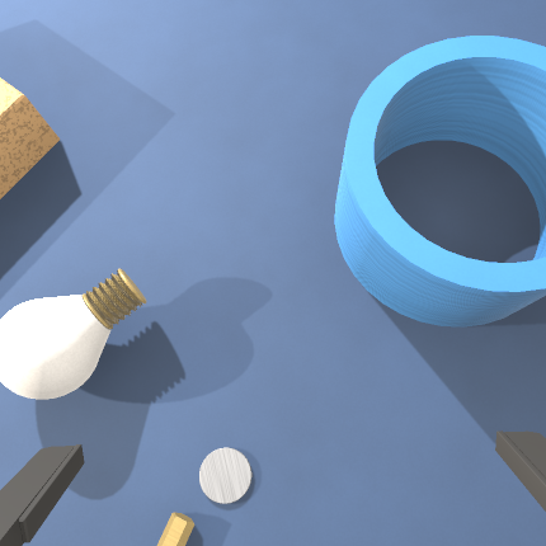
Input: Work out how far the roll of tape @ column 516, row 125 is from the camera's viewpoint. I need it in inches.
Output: approx. 7.3 inches
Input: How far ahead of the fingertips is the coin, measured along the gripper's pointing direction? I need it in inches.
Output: approx. 2.4 inches
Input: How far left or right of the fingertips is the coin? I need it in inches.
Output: 0.8 inches left
